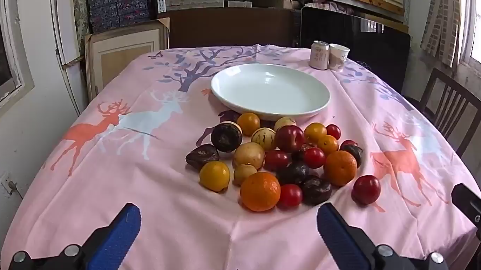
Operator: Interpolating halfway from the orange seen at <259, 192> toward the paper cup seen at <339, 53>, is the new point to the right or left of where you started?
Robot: Right.
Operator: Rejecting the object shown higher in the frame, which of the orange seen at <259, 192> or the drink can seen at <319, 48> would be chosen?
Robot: The orange.
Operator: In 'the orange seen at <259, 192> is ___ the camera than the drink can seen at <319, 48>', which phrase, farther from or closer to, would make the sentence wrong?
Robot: Farther from.
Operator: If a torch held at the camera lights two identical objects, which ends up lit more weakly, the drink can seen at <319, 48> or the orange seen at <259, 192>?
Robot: The drink can.
